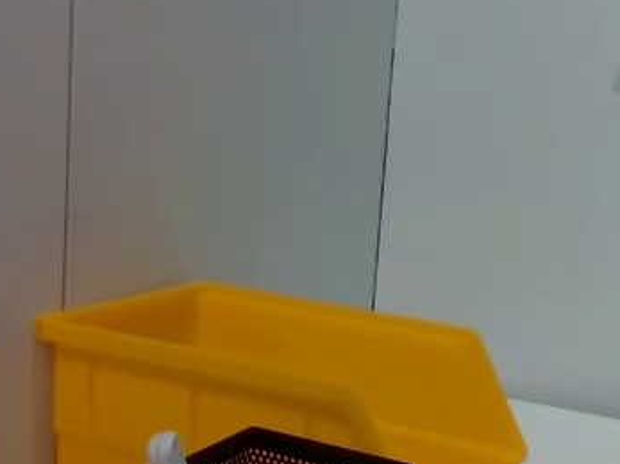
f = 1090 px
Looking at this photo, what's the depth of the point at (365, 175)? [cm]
88.2
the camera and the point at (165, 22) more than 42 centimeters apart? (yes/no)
yes
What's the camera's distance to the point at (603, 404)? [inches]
34.0
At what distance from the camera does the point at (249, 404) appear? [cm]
49.4
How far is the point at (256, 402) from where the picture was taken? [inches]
19.4
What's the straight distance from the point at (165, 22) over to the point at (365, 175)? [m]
0.303
